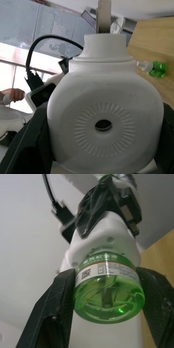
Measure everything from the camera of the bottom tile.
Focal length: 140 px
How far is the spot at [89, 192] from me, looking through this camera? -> 14.2 centimeters.
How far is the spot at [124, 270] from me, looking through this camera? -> 7.6 centimeters.
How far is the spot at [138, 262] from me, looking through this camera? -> 11.6 centimeters.
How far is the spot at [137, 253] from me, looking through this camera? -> 11.1 centimeters.
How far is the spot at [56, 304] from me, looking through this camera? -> 6.2 centimeters.
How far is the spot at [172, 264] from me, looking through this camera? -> 43.0 centimeters.
